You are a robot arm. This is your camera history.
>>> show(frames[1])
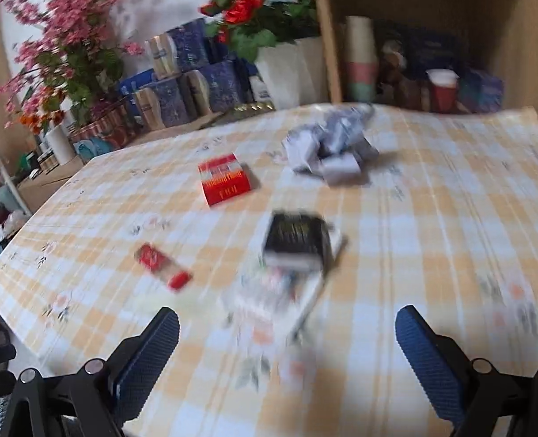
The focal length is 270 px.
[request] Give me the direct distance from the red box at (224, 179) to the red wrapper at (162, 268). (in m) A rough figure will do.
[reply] 0.13m
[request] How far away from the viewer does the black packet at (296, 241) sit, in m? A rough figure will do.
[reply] 0.22m
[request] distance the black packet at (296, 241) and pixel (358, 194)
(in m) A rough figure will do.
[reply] 0.12m
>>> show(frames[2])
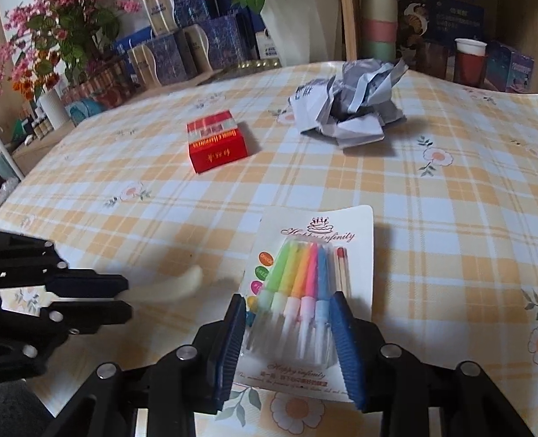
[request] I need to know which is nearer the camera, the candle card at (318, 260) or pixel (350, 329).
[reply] pixel (350, 329)
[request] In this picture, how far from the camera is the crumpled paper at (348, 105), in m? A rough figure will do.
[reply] 0.22m
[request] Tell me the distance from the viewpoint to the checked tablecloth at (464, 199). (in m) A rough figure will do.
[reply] 0.18m
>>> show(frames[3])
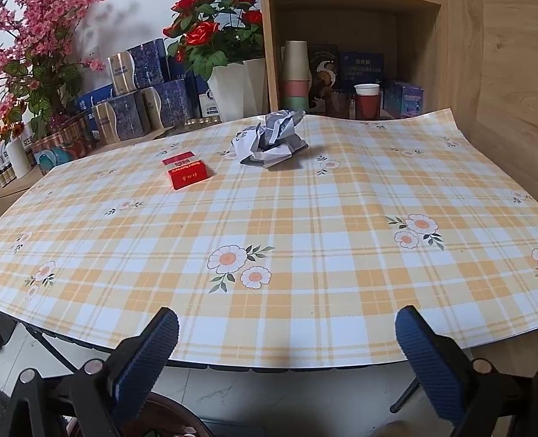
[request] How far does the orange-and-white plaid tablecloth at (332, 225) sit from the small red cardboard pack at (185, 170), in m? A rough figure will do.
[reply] 0.24m
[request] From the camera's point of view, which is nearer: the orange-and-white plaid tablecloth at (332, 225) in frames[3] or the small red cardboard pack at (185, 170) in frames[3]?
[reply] the orange-and-white plaid tablecloth
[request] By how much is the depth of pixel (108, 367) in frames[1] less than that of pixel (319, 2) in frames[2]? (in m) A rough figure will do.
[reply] 0.31m
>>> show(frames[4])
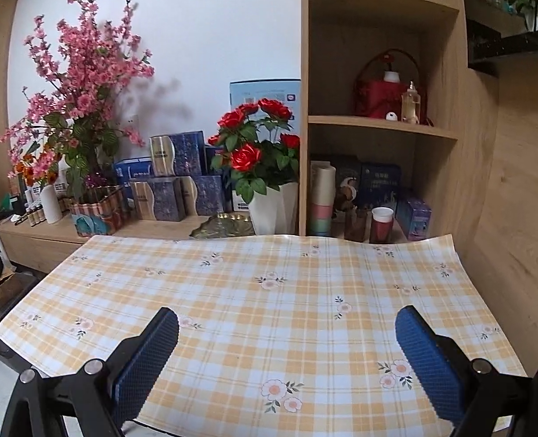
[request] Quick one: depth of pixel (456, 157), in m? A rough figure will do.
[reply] 0.60m
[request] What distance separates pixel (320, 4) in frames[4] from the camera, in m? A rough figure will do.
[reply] 0.62m
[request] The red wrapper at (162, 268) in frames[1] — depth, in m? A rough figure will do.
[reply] 0.26m
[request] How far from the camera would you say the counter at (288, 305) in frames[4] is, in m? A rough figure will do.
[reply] 0.54m
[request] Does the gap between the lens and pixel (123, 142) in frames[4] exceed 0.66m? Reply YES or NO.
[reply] YES
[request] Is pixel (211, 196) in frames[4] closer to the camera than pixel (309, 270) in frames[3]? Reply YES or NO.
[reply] NO
